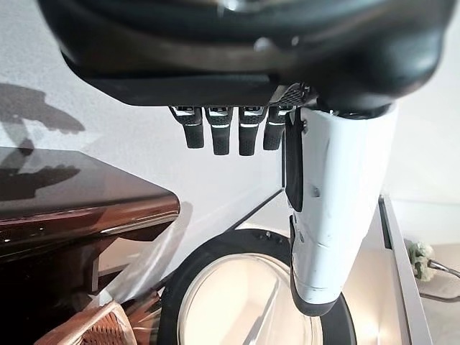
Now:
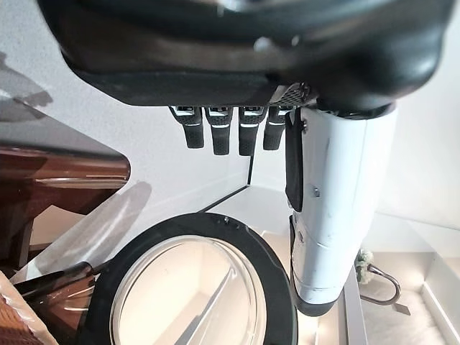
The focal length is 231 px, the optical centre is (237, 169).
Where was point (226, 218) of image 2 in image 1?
[268, 232]
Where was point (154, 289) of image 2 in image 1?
[210, 305]
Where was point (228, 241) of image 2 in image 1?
[273, 256]
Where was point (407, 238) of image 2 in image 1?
out of view
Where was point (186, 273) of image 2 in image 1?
[237, 288]
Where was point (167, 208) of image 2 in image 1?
[210, 222]
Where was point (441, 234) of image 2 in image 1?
out of view
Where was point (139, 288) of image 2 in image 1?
[196, 305]
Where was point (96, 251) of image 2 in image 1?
[153, 271]
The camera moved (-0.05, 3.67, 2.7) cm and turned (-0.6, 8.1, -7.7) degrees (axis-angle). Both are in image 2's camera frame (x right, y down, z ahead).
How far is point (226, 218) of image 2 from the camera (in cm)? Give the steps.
Same point in image 1: (268, 232)
Lens distortion: small
Without the rotation = (268, 232) rotated by (0.6, -8.1, 7.7) degrees = (227, 230)
Shift in y = 230 - 218 = 12 px
Pixels from centre = 230 - 169 = 61 px
Depth = (focal length × move down - pixels from centre × move ahead) / shift = (231 × 3.67 - 61 × 2.7) / 12 = (847.77 - 164.7) / 12 = 683.07 / 12 = 56.9 cm
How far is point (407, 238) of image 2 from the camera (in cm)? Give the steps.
Same point in image 1: out of view, so can't triangulate
Depth ≈ 138.7 cm
